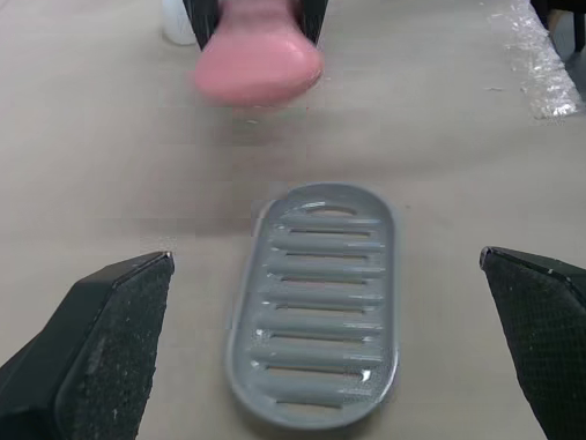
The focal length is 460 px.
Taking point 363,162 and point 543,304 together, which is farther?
point 363,162

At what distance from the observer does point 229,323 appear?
0.565ft

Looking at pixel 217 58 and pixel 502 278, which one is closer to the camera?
pixel 502 278

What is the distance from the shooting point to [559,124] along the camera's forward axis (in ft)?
0.749

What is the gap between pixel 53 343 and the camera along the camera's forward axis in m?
0.062

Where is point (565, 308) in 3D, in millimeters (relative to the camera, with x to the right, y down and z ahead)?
(44, 14, 71)

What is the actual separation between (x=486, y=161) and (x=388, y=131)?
0.050 meters

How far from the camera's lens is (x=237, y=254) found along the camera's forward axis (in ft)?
0.637

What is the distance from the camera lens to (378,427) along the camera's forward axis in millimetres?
137

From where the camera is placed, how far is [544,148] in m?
0.217

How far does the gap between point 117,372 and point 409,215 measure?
15.0 cm

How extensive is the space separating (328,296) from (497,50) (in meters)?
0.205

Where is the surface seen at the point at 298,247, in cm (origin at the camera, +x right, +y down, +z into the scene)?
(0.2, 1.2, 19.2)

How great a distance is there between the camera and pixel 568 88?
0.247 metres

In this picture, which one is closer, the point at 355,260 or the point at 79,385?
the point at 79,385

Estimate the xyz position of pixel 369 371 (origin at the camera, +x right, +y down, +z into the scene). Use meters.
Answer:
(0.026, 0.051, 0.151)

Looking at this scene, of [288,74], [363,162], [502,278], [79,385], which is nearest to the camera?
[79,385]

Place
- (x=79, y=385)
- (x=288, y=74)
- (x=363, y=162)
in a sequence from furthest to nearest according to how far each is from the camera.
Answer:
(x=363, y=162) > (x=288, y=74) > (x=79, y=385)

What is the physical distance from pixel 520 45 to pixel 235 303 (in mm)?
239

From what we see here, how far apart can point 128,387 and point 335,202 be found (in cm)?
14.4

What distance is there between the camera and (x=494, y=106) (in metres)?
0.242

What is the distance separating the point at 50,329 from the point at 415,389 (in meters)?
0.116

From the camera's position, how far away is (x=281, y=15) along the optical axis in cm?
16.9
